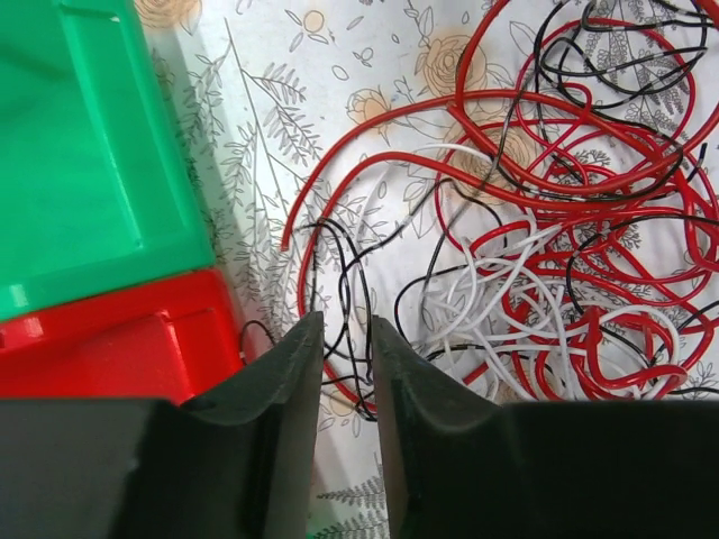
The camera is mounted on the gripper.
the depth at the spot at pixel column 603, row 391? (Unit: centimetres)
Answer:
approx. 17.5 centimetres
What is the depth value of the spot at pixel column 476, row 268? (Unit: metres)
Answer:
approx. 0.191 metres
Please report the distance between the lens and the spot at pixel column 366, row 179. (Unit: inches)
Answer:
approx. 7.7 inches
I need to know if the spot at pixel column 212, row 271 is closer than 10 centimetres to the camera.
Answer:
no
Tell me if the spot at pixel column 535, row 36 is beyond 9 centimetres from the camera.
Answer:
yes
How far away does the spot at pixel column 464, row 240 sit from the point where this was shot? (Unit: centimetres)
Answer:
approx. 18.9 centimetres
